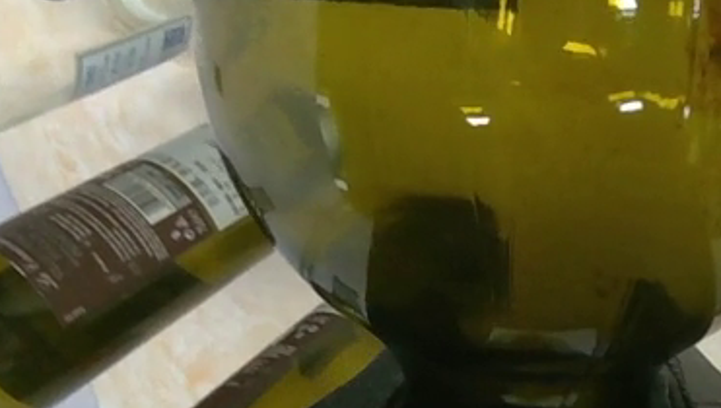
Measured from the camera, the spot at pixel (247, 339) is 595 millimetres away.
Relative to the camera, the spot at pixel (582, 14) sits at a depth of 70 millimetres.
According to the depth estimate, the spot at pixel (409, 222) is 83 millimetres from the camera.
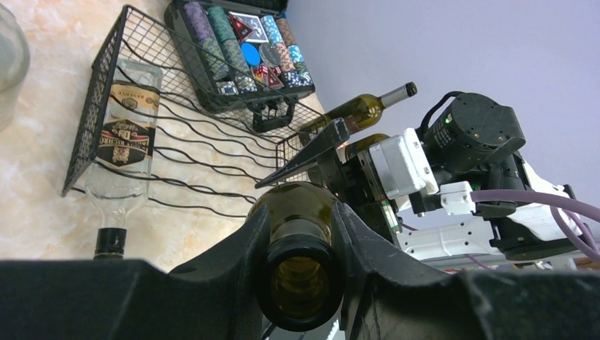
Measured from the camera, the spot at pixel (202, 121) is 560 millimetres away.
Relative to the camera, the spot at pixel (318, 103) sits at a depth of 894 millimetres.
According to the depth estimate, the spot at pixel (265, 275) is 85 millimetres from the camera.
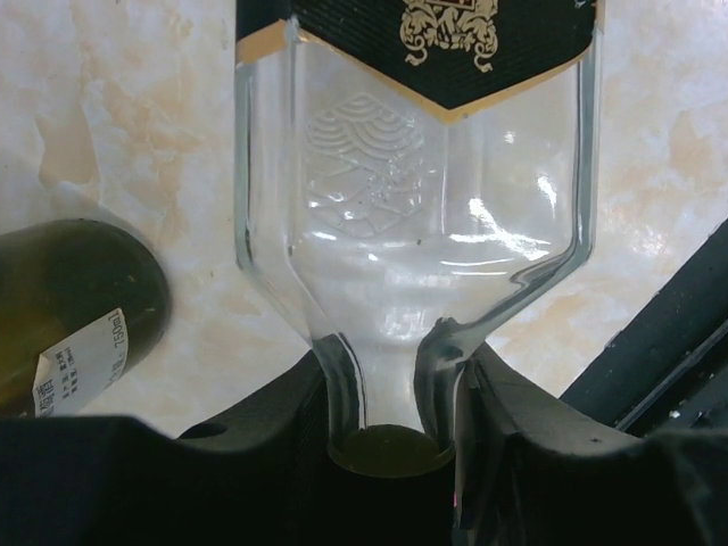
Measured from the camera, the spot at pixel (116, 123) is 217 millimetres away.
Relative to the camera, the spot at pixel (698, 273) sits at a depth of 188 millimetres.
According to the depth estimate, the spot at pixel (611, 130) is 176 millimetres from the camera.
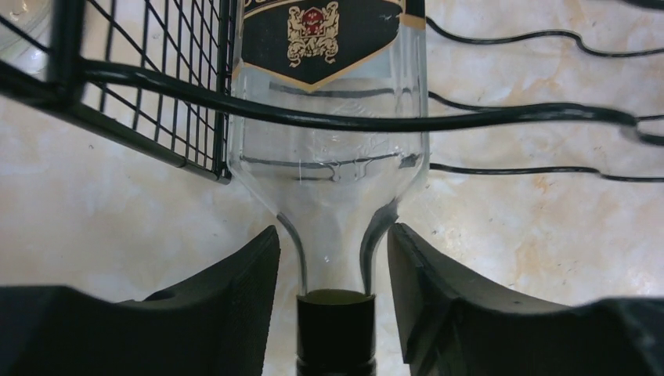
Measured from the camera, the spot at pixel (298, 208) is 108 millimetres away.
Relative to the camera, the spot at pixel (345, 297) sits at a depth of 115 millimetres.
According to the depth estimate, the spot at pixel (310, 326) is 115 millimetres from the camera.
